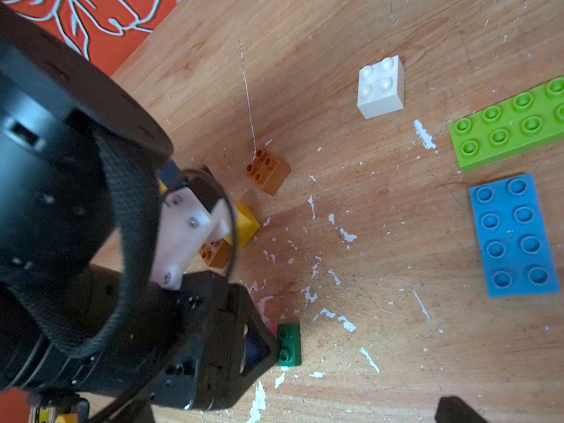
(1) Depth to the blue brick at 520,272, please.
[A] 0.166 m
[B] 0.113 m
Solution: [A] 0.166 m
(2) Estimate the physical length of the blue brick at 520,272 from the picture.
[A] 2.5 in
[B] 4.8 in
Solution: [A] 2.5 in
